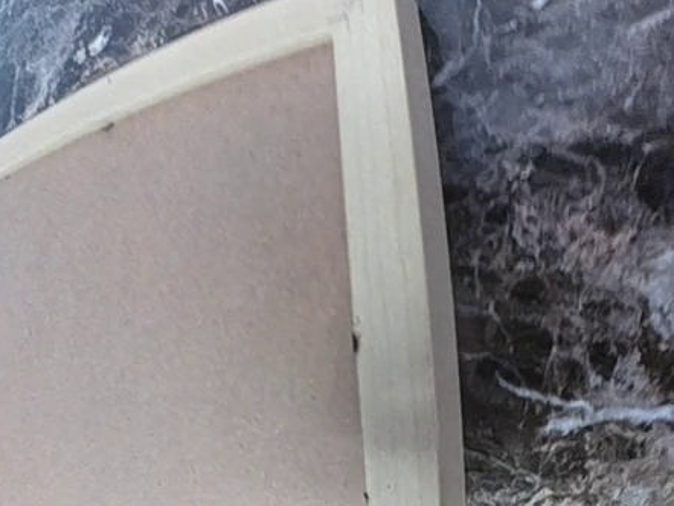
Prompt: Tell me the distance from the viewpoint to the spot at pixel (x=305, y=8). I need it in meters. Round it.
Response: 0.14m.

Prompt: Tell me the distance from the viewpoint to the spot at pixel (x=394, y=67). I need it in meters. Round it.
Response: 0.13m.

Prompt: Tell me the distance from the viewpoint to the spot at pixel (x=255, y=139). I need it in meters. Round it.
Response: 0.15m.

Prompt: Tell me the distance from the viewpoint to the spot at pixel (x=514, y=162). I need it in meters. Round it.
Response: 0.13m.

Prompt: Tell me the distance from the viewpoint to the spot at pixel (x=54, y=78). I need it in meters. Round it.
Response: 0.23m.

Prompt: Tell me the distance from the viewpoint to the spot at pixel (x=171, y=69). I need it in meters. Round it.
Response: 0.17m.

